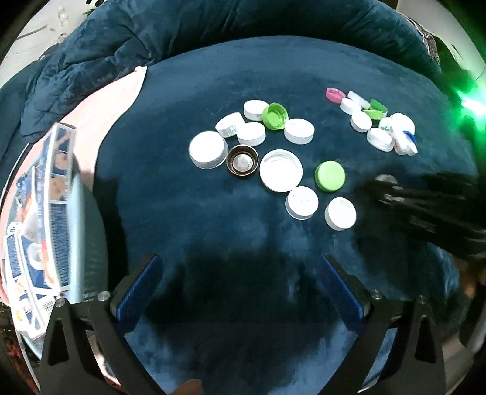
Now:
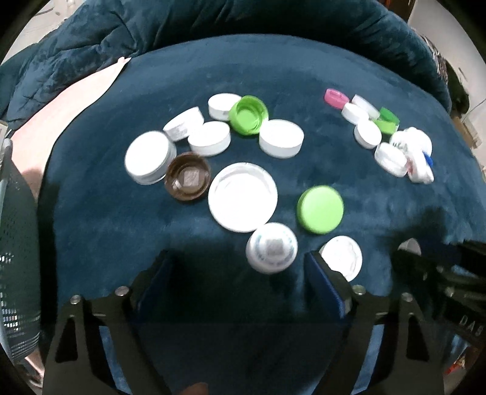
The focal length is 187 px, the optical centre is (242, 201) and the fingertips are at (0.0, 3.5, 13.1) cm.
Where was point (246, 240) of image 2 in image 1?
[285, 198]
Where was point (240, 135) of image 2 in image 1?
[271, 131]
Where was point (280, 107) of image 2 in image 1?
[294, 107]
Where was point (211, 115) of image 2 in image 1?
[247, 117]
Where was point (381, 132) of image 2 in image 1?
[371, 119]
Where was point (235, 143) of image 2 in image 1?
[268, 136]
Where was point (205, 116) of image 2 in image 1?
[244, 118]
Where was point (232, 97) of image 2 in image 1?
[261, 103]
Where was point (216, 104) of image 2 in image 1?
[249, 108]
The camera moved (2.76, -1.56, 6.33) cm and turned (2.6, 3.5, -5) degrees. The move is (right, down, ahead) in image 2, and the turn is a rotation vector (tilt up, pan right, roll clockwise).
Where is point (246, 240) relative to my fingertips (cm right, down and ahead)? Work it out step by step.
Same point in image 1: (285, 198)
Lens distortion: small
Corrected for the turn = (285, 198) rotated by (-2.6, -3.5, 5) degrees = (273, 210)
Shift in y = 210 − 240 = -30 px
Pixels from centre = 210 − 201 = 9 px
Depth = (focal length × move down − pixels from centre × move ahead) / shift = (187 × (-1.56) − 9 × 6.33) / (-30) = (-291.72 − 56.97) / (-30) = -348.69 / (-30) = 11.6 cm
Right of the camera = (x − centre x) × depth / focal length = (246 − 242) × 11.6 / 187 = 0.2 cm
Down from the camera = (y − centre y) × depth / focal length = (240 − 201) × 11.6 / 187 = 2.4 cm
From the fingertips = (right, down, depth) − fingertips = (0.2, 2.4, 11.6) − (0.0, 3.5, 13.1) = (0.2, -1.1, -1.5) cm
Is that point where the fingertips would close? maybe
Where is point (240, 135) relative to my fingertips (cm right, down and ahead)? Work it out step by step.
Same point in image 1: (271, 131)
Lens distortion: too large to triangulate
Depth by eye ≈ 14.3 cm
Right of the camera ≈ -0.1 cm
Down from the camera ≈ -5.2 cm
From the fingertips = (right, down, depth) − fingertips = (-0.1, -5.2, 14.3) − (0.0, 3.5, 13.1) = (-0.1, -8.7, 1.2) cm
Is that point where the fingertips would close? no
